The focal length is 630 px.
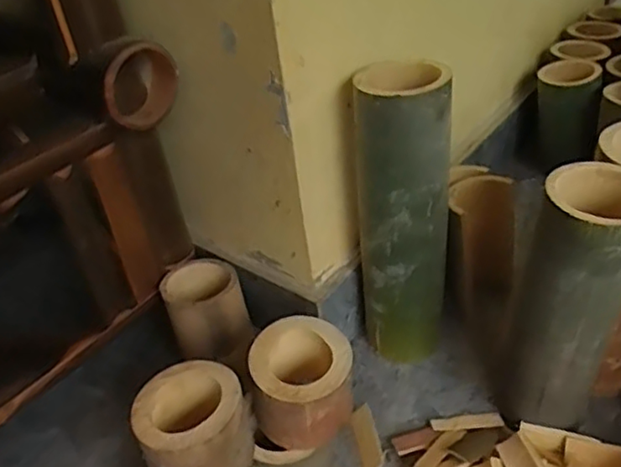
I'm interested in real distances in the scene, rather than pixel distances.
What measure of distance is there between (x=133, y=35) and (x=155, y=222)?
0.634 feet

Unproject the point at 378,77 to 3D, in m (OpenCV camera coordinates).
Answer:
(0.066, -0.150, 0.601)

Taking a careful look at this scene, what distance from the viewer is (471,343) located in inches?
30.07

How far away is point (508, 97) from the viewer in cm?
97.5

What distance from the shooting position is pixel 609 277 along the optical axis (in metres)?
0.483

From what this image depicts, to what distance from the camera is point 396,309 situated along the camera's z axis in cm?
68.9

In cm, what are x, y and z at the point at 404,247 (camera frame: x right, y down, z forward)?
(9.6, 1.4, 63.5)

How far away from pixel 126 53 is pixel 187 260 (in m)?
0.262

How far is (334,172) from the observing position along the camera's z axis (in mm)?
649

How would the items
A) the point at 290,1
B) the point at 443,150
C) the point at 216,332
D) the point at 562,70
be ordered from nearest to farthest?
the point at 290,1 < the point at 443,150 < the point at 216,332 < the point at 562,70

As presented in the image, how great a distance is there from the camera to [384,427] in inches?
25.83

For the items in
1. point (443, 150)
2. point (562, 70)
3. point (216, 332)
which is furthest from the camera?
point (562, 70)

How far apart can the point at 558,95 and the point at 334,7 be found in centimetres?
47.4

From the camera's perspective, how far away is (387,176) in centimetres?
59.3

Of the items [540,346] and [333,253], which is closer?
[540,346]

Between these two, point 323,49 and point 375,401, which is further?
point 375,401

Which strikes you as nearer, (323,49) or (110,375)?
(323,49)

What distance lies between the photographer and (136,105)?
2.030 ft

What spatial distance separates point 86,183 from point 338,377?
0.300 metres

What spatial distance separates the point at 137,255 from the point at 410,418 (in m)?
0.338

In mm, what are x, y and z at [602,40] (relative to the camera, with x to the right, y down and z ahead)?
(469, -309, 1003)

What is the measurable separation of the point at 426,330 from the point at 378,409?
0.347 feet

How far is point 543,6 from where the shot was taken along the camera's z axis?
1.027 meters
